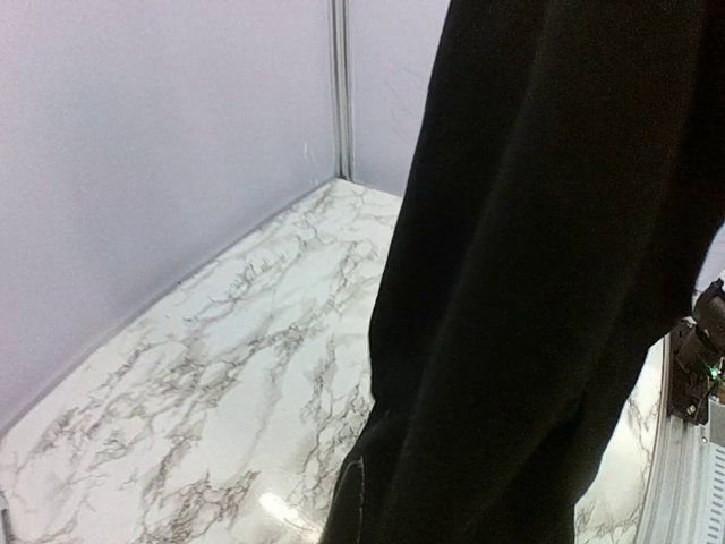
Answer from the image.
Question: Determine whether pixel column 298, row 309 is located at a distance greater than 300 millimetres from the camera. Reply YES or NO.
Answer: YES.

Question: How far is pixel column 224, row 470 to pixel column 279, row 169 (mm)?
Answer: 552 millimetres.

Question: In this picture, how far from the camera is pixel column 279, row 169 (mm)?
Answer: 711 millimetres.

